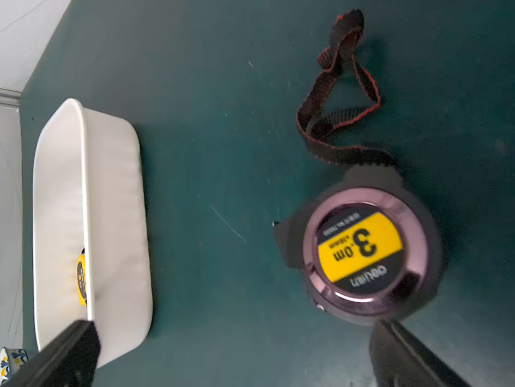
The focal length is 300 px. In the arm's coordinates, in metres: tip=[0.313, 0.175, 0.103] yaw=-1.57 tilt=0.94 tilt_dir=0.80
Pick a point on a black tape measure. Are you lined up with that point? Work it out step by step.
Black tape measure: at (361, 242)
Where the gripper would land if it went straight down: (317, 302)
Gap right in the image ≈ 0.021 m
Gap up in the image ≈ 0.027 m
Image right, in the arm's axes = (cos(yaw), sin(yaw)) = (cos(-1.57), sin(-1.57)) = (0.001, -1.000)
Image up, in the arm's axes = (-sin(yaw), cos(yaw)) = (1.000, 0.001)
Move = gap right * image right + gap up * image up = 0.021 * (0.001, -1.000) + 0.027 * (1.000, 0.001) = (0.027, -0.021) m
Goal = tip + move = (0.313, 0.175) + (0.027, -0.021) = (0.340, 0.154) m
Distance to move = sqrt(0.027^2 + (-0.021)^2) = 0.034 m
Lined up (within 0.02 m)? 0.034 >= 0.02, so no
